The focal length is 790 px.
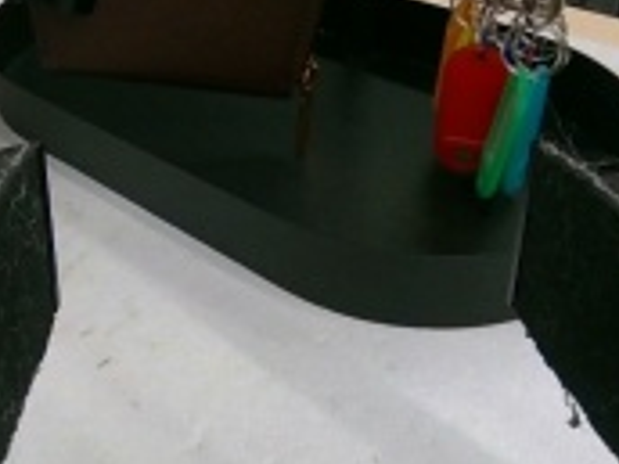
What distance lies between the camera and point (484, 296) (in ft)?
0.766

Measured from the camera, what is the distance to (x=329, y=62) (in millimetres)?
372

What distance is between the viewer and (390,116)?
1.094ft

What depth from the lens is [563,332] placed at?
0.100 metres

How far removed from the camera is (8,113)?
321 mm

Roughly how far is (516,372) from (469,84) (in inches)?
3.75

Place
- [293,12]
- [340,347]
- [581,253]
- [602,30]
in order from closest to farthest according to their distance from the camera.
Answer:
[581,253]
[340,347]
[293,12]
[602,30]

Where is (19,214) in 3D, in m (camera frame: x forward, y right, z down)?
(0.093, -0.036, -0.002)

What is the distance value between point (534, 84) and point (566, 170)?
162 mm

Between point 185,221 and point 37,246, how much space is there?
6.80 inches

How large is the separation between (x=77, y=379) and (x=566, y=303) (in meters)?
0.165

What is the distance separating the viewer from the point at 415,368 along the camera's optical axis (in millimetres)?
230

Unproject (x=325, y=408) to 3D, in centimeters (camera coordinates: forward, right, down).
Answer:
(21.9, 0.4, 4.9)

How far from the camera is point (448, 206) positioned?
0.287 m

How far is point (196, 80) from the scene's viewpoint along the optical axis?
29.4 centimetres

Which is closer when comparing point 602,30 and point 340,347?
point 340,347

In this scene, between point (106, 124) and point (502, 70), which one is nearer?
point (502, 70)

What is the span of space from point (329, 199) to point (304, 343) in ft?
0.229

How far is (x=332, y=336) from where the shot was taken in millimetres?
240

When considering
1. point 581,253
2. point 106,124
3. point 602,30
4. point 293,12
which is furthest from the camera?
point 602,30

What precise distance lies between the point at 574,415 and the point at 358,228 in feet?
0.312

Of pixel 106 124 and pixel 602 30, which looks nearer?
pixel 106 124

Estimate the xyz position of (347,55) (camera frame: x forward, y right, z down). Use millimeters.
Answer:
(370, 16, -82)
